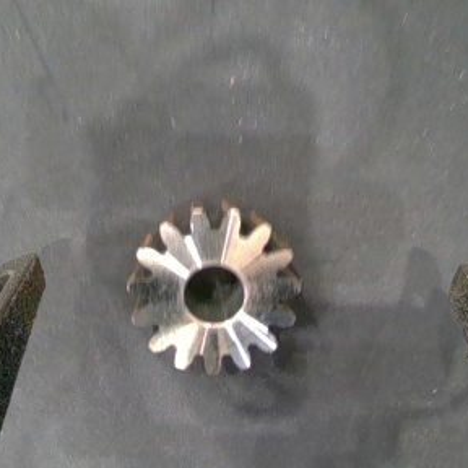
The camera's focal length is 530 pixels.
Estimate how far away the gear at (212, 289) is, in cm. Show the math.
Real size ≈ 4.1 cm
Endpoints: (138, 298), (299, 280)
Size in the image = sqrt((299 - 138)^2 + (298 - 280)^2) = 162 px
Depth = focal length * real size / size in the image = 530 * 4.1 / 162 = 13.4 cm
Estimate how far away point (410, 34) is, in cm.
13.9
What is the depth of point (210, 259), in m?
0.130
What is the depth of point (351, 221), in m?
0.153
